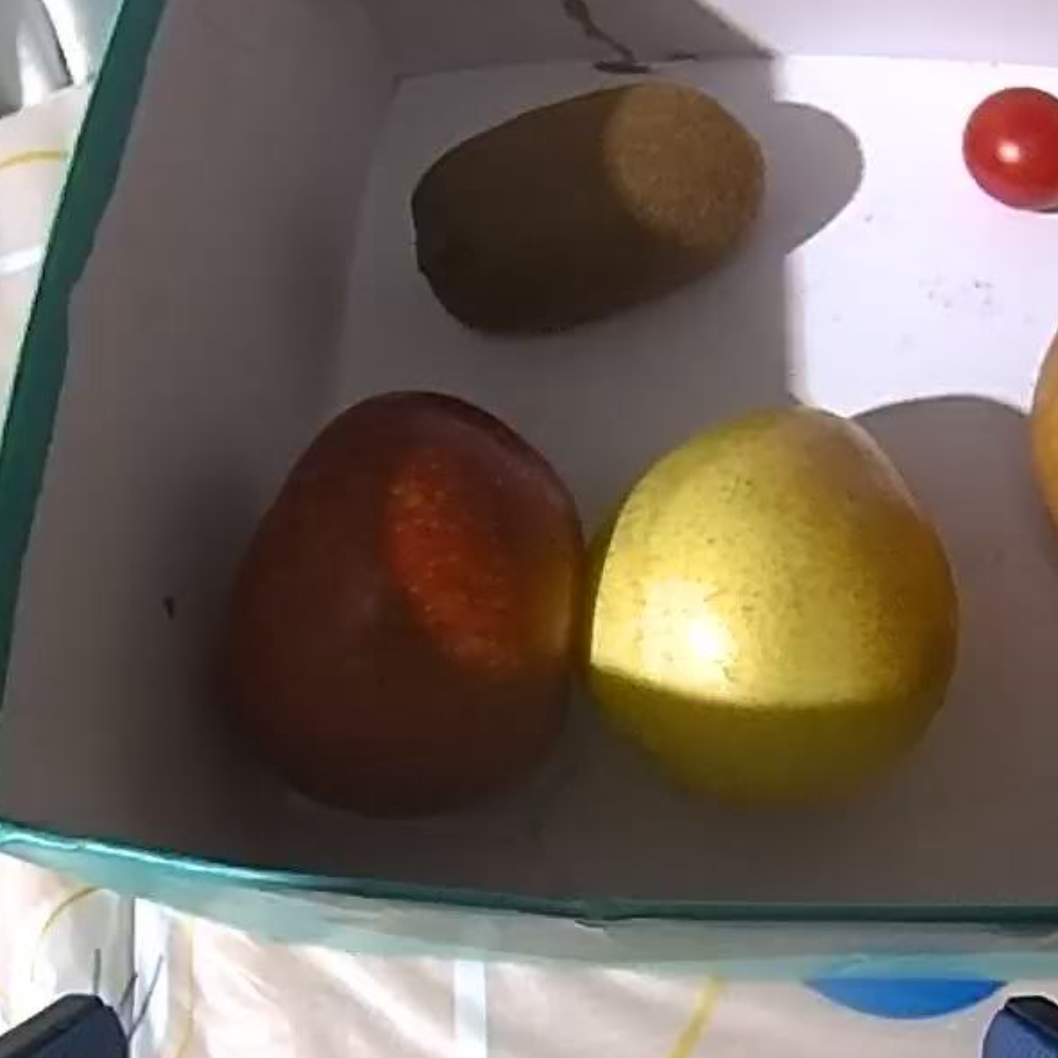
[request] To slide the teal box seen at (47, 346) away from the centre of the photo, which side of it should you push on, left or right? Format: JSON
[reply] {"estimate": "right"}
[request] For someone behind the camera facing the same way, is the teal box seen at (47, 346) on their left-hand side? Format: JSON
[reply] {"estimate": "yes"}
